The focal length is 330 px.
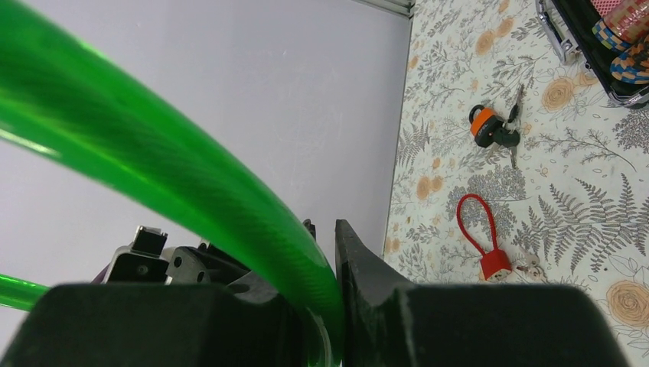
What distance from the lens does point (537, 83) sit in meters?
0.420

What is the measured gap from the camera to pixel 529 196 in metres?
0.409

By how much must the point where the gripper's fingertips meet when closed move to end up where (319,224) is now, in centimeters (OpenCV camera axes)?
(-1.9, 7.0, 64.1)

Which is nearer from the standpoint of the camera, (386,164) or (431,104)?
(431,104)

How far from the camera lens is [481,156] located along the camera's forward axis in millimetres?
497

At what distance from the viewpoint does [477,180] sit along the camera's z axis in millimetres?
496

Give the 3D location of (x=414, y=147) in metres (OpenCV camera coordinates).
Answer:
(0.179, -0.083, 0.682)

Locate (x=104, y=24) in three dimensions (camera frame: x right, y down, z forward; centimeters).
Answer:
(-44.8, -32.8, 65.7)

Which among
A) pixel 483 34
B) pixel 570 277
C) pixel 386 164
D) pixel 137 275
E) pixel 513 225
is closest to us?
pixel 137 275

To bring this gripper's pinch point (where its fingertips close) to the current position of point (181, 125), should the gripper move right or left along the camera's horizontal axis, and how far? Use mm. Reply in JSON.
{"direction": "left", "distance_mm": 23}

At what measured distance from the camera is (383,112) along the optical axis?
0.844 m

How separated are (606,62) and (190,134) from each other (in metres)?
0.395

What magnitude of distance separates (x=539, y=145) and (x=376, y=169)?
45.3cm

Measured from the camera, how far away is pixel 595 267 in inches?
12.78

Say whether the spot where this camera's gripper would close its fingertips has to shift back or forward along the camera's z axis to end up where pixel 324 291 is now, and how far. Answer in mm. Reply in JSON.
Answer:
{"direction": "back", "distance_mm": 72}

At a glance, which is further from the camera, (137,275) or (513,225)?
(513,225)

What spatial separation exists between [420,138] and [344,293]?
2.020 ft

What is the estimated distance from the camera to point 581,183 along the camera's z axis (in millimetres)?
350

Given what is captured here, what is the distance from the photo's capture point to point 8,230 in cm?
60.9

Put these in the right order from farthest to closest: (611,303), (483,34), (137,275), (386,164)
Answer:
(386,164) > (483,34) > (611,303) > (137,275)

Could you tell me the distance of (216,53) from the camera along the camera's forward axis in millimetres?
722

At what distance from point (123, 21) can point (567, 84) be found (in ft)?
2.567

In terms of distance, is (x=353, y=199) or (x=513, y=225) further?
(x=353, y=199)

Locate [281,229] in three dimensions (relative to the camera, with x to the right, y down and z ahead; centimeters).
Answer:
(-0.9, 0.8, 6.5)

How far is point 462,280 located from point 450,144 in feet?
0.745

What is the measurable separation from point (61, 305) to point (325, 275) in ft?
0.170

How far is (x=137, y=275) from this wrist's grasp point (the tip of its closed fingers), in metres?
0.194
